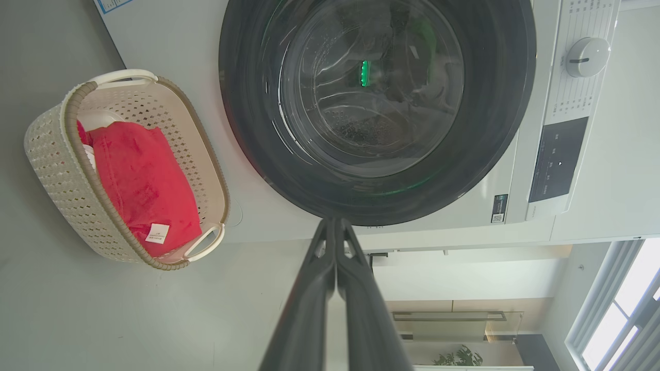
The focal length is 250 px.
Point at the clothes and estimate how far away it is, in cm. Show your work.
Location: (139, 174)
Opposite edges: (114, 122), (178, 248)
Apparent span = sqrt((178 - 114)^2 + (248 - 122)^2) = 141 px
Physical span: about 20.0 cm
Distance = focal length * physical span / apparent span = 250 * 20.0 / 141 = 35.5 cm
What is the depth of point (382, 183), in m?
0.477
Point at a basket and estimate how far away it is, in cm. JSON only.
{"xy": [56, 155], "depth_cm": 26.7}
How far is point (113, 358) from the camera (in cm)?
41.5
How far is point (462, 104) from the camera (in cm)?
38.8
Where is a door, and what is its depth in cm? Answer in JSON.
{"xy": [376, 108], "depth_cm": 46.6}
